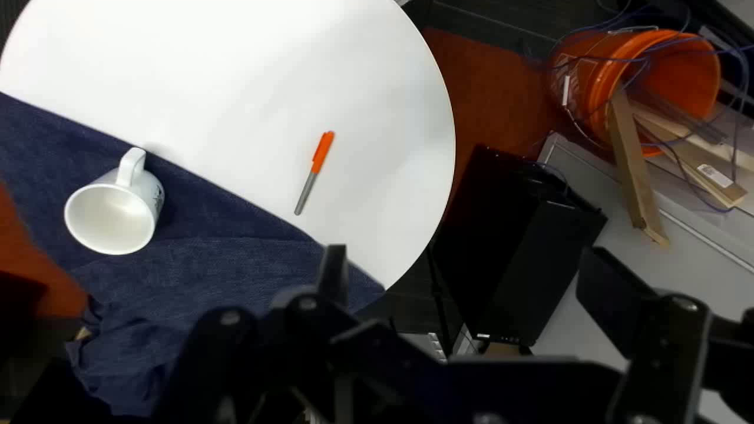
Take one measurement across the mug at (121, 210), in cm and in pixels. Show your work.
Physical size ≈ 9.1 cm
Edges: (97, 179), (146, 242)
Size in the image = sqrt((146 - 97)^2 + (242 - 179)^2) = 80 px
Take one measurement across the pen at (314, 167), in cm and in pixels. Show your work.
Physical size ≈ 13.6 cm
Edges: (295, 214), (330, 131)
Size in the image = sqrt((330 - 295)^2 + (214 - 131)^2) = 90 px
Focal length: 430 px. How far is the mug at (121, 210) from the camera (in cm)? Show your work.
Distance = focal length * physical size / size in the image = 430 * 9.1 / 80 = 48.9 cm
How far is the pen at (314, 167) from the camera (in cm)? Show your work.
Distance = focal length * physical size / size in the image = 430 * 13.6 / 90 = 65.0 cm
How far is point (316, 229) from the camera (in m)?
0.666
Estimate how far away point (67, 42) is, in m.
0.495
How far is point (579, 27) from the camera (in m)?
1.480
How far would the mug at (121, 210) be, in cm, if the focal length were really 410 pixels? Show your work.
Distance = focal length * physical size / size in the image = 410 * 9.1 / 80 = 46.6 cm
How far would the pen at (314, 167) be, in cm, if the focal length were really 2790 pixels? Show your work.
Distance = focal length * physical size / size in the image = 2790 * 13.6 / 90 = 421.6 cm
